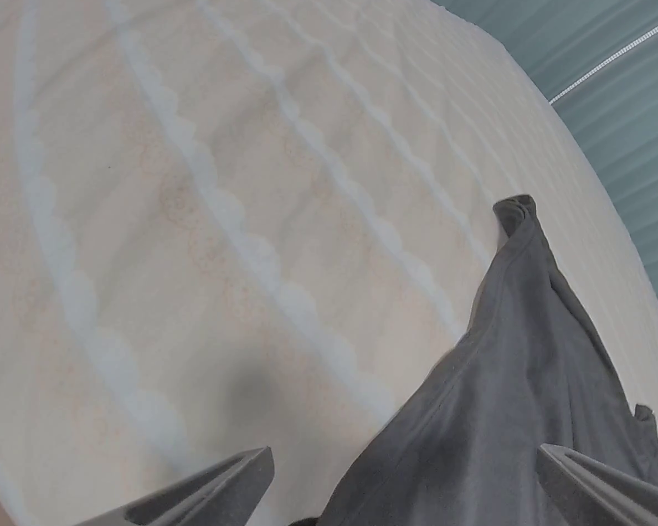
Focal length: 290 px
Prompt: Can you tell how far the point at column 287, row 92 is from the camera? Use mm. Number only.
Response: 192

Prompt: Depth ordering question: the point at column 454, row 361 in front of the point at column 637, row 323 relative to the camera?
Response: Yep.

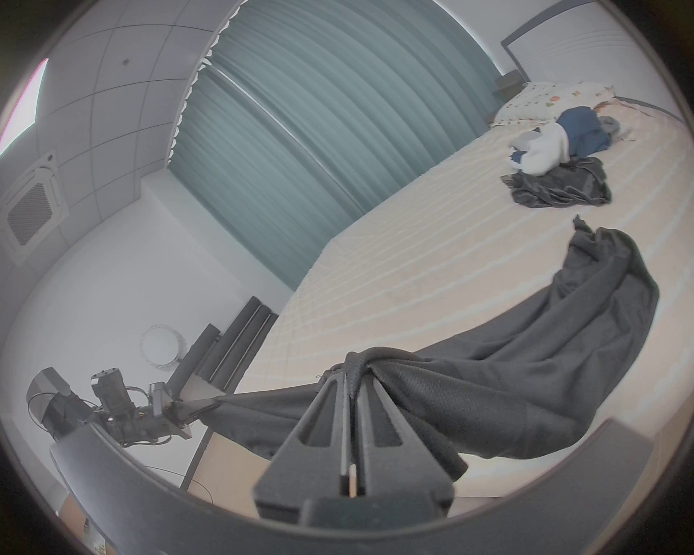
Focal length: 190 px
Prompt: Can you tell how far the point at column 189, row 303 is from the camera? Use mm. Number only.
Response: 1928

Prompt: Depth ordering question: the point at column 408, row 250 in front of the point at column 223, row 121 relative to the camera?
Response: Yep.

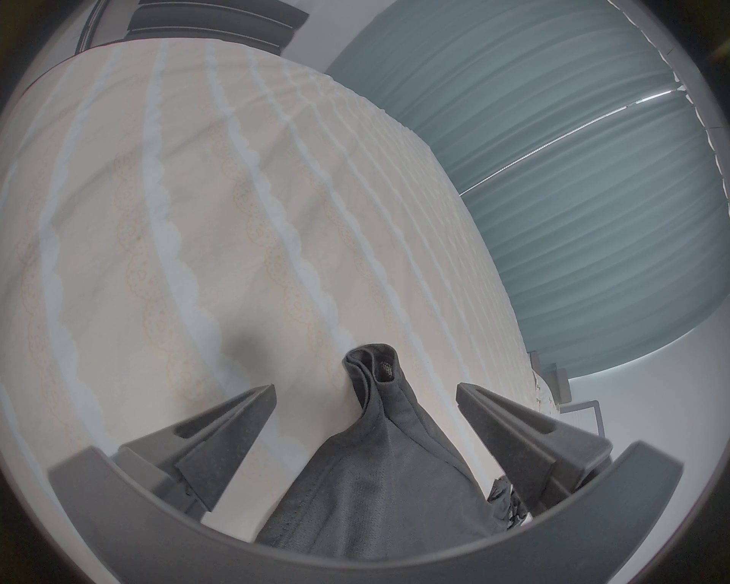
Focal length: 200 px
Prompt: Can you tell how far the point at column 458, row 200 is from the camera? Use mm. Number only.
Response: 764

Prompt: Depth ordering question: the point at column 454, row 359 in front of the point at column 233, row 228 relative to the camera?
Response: Nope.

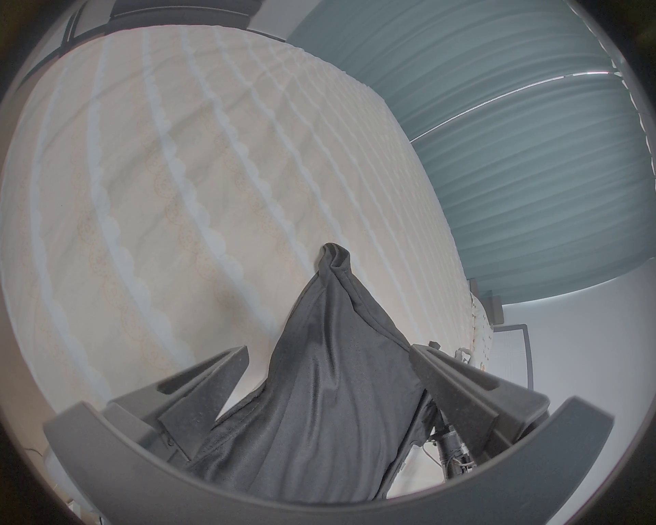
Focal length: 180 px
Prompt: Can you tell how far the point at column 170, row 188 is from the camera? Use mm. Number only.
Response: 118

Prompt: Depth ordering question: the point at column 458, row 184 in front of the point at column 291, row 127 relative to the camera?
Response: Nope.

